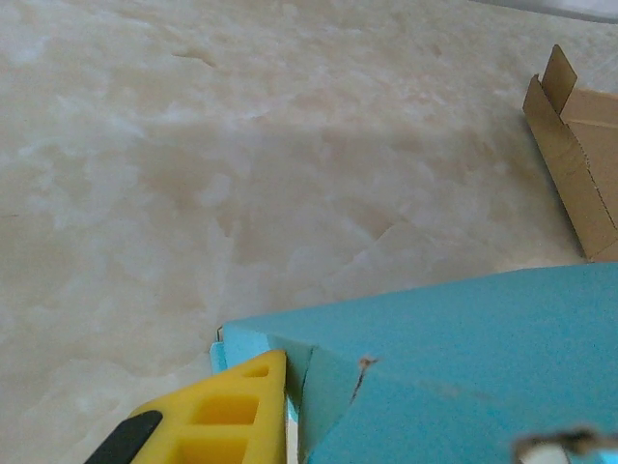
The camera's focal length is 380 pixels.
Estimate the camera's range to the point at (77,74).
Roughly 22.7 cm from the viewpoint.
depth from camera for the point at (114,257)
It's 19.1 cm away.
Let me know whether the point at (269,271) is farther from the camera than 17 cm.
yep
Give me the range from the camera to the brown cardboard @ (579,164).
About 27.7 cm from the camera.
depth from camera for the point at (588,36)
The point at (588,36) sits about 47.6 cm away.
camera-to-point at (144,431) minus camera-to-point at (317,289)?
Approximately -16.1 cm.
